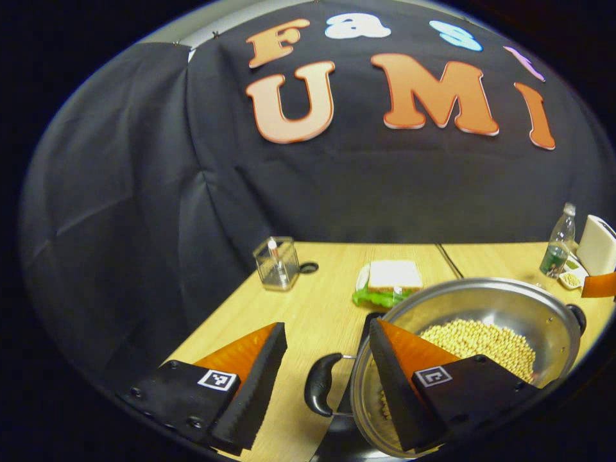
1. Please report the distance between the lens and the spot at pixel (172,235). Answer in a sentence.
The depth of the spot at pixel (172,235) is 59.6cm.
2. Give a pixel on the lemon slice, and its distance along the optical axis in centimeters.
I don't see the lemon slice anywhere in the frame.
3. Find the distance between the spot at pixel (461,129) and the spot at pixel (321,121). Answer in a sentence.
A straight line from the spot at pixel (461,129) to the spot at pixel (321,121) would be 37.8cm long.
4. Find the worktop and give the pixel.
(307,301)
